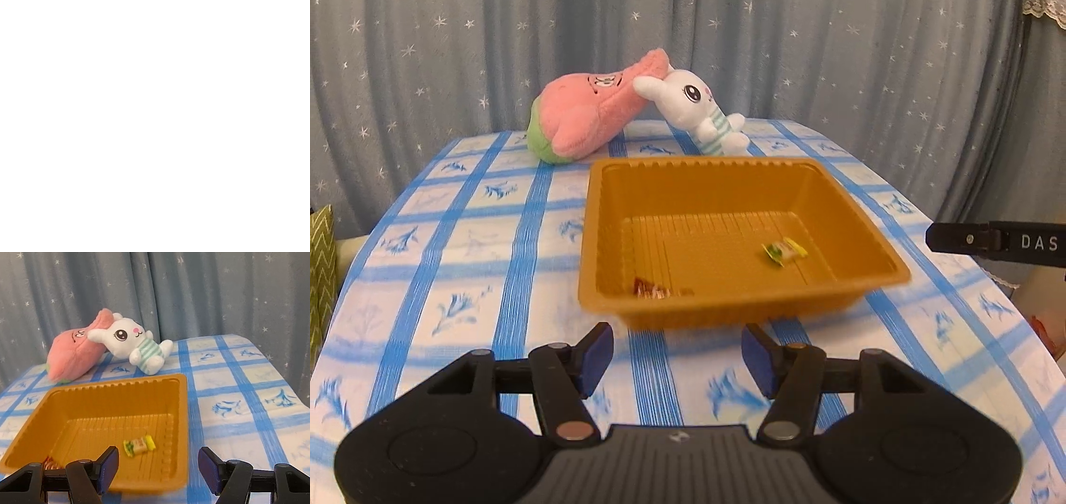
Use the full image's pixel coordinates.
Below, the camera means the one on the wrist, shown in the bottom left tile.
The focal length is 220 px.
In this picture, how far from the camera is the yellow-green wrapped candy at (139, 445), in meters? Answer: 0.319 meters
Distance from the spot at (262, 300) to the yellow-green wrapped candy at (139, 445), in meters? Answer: 0.655 meters
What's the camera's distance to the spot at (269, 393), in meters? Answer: 0.389 meters
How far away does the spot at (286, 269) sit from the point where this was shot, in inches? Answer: 23.2 inches
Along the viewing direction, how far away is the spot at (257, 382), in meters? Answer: 0.429 meters
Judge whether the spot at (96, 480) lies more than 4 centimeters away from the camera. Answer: yes
